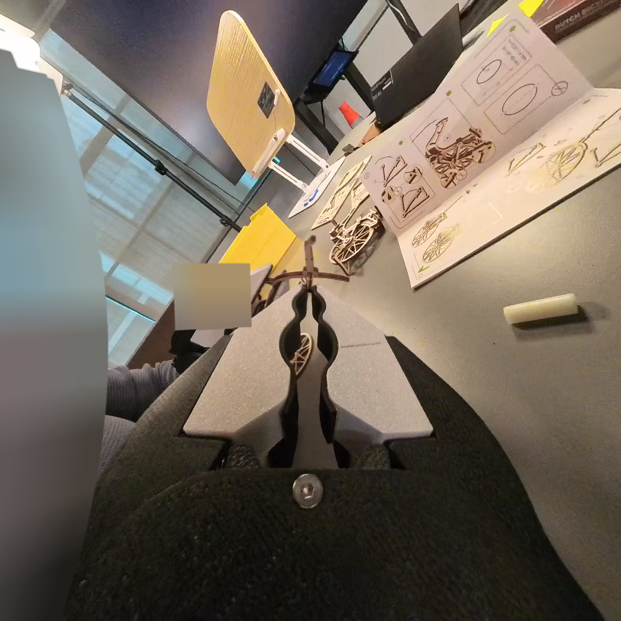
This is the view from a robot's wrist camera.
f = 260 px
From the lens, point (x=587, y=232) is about 0.136 metres away.
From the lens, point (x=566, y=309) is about 0.119 metres away.
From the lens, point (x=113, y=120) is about 2.402 metres away.
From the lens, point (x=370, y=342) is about 0.093 metres away.
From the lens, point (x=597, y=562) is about 0.082 metres away.
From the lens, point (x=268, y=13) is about 1.385 metres away.
